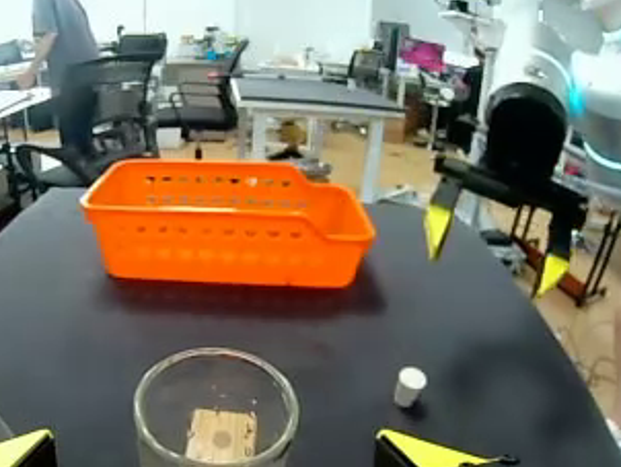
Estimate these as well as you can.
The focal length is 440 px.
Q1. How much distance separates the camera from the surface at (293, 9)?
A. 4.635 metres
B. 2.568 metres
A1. A

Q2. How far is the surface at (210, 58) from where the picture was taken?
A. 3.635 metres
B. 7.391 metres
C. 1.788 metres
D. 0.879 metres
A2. A

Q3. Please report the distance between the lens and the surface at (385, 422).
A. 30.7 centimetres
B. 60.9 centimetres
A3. A

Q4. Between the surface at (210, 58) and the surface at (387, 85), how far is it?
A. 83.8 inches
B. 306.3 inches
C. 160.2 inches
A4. A

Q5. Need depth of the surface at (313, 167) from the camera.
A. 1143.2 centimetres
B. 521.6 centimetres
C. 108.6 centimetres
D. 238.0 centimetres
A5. D

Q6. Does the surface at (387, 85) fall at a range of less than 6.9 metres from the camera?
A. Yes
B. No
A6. A

